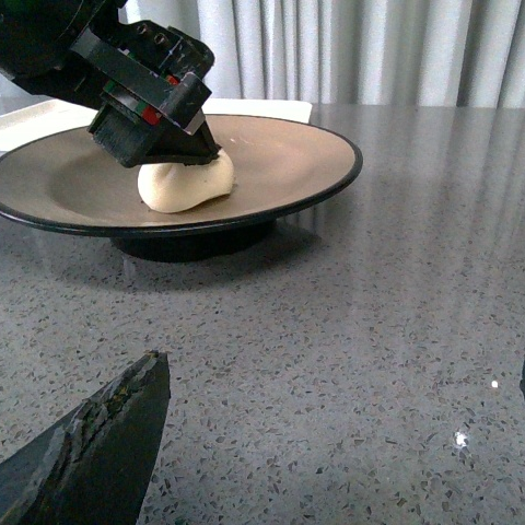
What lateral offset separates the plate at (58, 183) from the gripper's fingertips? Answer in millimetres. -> 159 left
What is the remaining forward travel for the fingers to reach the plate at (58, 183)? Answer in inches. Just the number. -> 7.2
